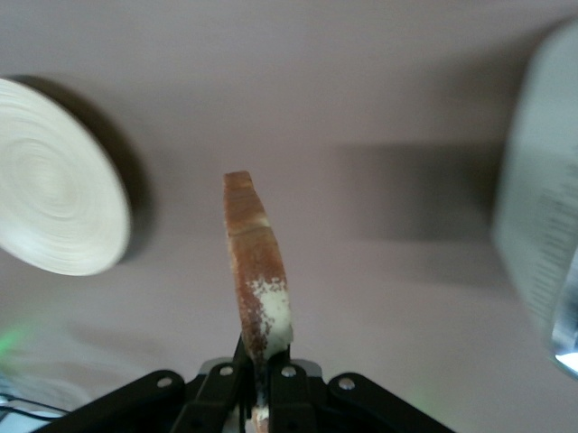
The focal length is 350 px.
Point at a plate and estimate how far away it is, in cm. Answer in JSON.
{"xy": [54, 203], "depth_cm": 52.2}
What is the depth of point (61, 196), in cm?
51.0
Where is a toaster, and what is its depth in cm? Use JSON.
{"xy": [537, 198], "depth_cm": 26.9}
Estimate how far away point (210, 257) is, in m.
0.525
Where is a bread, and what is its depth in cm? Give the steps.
Location: (257, 289)
Edges: (237, 303), (287, 296)
Apparent span = sqrt((287 - 237)^2 + (303 - 296)^2) = 50 px
Physical span: about 1.8 cm
Depth = focal length * physical span / apparent span = 350 * 1.8 / 50 = 12.6 cm
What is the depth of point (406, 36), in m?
0.328
